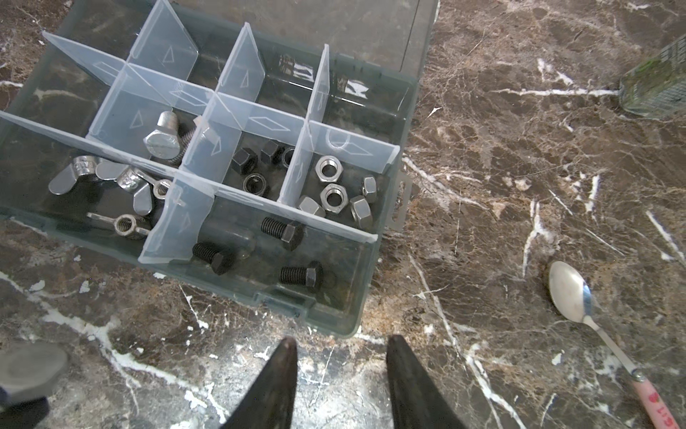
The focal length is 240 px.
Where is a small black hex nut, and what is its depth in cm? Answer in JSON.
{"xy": [244, 161], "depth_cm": 20.9}
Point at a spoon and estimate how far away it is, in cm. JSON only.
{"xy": [570, 292], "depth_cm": 20.6}
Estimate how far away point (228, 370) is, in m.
0.198
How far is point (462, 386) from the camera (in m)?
0.201
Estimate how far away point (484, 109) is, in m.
0.252
